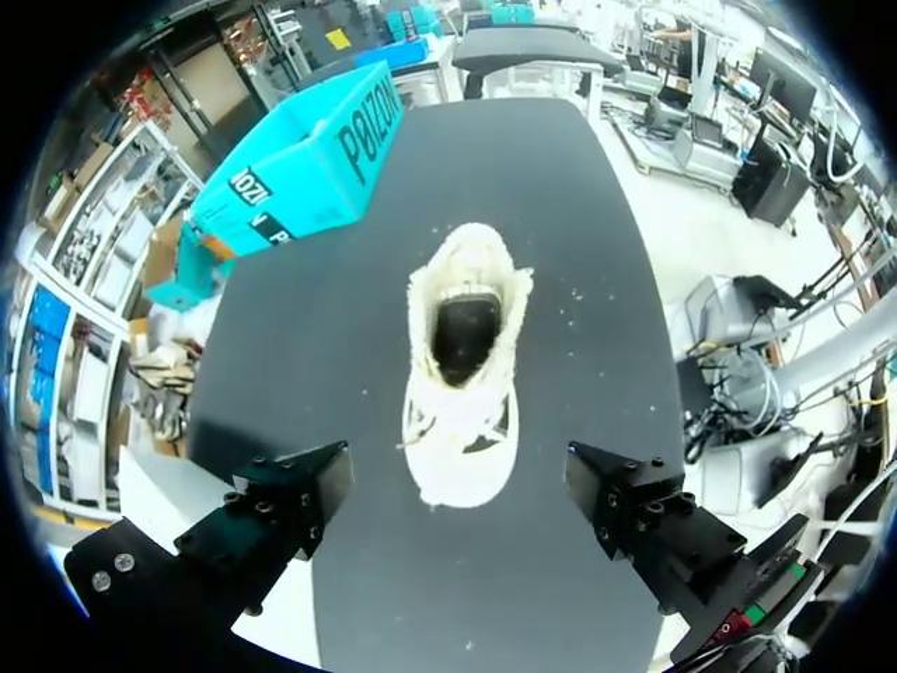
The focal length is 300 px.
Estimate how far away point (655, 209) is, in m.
1.188
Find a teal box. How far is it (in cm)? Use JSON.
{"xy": [297, 178], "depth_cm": 30.4}
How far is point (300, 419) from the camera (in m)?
0.298
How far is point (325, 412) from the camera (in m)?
0.295
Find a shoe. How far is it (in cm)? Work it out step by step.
Pixel: (468, 297)
Edge pixels: (411, 362), (513, 368)
Size in the image = sqrt((513 - 411)^2 + (368 - 362)^2) = 102 px
Real size ≈ 7.1 cm
Depth = focal length * real size / size in the image = 300 * 7.1 / 102 = 20.9 cm
